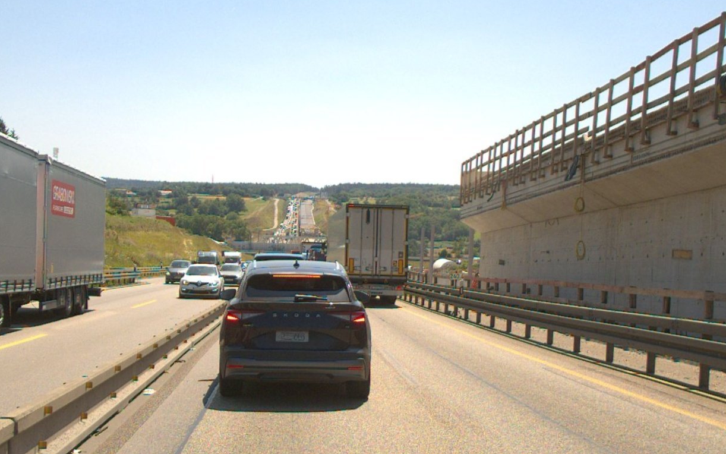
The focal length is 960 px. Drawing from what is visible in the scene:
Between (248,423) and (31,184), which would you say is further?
(31,184)

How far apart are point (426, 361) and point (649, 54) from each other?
35.9 ft

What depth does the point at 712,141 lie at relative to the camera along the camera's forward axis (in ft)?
66.2

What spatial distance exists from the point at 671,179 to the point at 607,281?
6480mm

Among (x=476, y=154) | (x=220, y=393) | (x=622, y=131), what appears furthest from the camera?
(x=476, y=154)

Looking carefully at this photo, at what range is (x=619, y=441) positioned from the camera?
8851 millimetres

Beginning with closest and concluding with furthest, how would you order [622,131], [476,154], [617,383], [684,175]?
[617,383], [684,175], [622,131], [476,154]

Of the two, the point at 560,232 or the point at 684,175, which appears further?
the point at 560,232

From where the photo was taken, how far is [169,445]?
8256 millimetres

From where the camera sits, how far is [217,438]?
8.64m

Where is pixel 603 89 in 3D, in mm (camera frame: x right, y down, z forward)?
(6631, -3607, 27113)

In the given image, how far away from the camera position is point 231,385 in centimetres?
1066

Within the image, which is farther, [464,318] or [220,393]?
[464,318]

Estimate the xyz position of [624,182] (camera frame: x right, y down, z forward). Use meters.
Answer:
(6.98, -1.12, 26.15)

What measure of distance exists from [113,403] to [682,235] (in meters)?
17.9

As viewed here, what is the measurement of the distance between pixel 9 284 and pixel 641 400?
13.6m

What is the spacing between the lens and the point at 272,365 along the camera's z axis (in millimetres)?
10283

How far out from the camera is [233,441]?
27.7 feet

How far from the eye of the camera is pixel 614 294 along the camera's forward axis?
28877mm

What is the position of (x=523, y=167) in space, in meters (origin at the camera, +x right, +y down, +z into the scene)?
(5.88, -2.07, 35.90)

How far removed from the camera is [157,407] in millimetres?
10416

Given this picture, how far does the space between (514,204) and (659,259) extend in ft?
38.8

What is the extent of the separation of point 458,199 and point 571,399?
36.7 m
